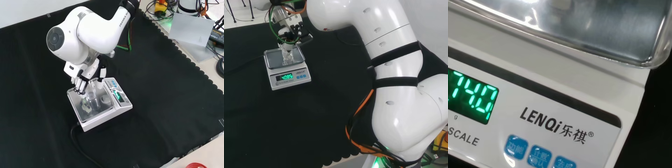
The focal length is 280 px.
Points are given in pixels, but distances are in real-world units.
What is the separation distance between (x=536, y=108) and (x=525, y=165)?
0.037 meters

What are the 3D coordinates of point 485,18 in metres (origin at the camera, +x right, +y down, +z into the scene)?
(-0.048, -0.042, 0.179)

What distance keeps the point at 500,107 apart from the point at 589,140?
5.9 centimetres

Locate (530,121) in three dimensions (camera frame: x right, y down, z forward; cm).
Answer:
(-1.9, 2.3, 17.6)

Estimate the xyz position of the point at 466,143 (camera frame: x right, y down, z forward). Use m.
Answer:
(-0.061, 0.039, 0.184)

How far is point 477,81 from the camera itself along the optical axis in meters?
0.177

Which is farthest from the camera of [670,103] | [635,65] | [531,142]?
[670,103]

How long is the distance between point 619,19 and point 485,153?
0.119m

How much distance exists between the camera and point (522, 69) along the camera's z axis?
173 millimetres

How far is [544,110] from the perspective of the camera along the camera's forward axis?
174 millimetres

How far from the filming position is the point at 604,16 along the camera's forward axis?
0.167m

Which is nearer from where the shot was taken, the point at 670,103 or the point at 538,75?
the point at 538,75

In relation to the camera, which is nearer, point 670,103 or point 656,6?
point 656,6

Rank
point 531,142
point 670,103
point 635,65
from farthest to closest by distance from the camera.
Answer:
point 670,103
point 531,142
point 635,65

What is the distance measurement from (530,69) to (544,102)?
0.022 meters

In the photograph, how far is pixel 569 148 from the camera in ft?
0.574

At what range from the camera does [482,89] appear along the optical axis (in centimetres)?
17.8

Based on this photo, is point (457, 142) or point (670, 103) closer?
point (457, 142)

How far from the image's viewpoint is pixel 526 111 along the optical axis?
0.576 ft

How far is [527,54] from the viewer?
175mm

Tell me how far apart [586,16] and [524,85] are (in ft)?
0.183

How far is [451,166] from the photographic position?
0.210 meters

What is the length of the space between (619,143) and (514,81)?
0.240 ft
